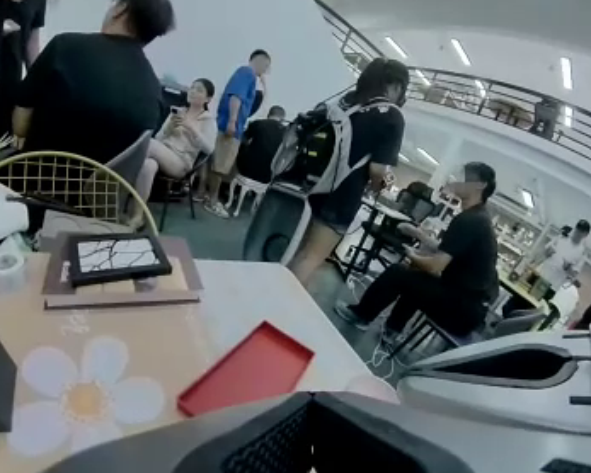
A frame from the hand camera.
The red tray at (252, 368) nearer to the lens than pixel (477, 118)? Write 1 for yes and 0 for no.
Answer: 1
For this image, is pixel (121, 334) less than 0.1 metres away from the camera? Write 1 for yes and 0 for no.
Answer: 0
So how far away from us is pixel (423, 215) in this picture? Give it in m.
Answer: About 2.836 metres
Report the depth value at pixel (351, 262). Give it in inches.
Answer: About 91.0 inches
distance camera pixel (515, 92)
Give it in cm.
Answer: About 330.5 centimetres
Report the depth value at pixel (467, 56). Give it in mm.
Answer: About 3495 millimetres
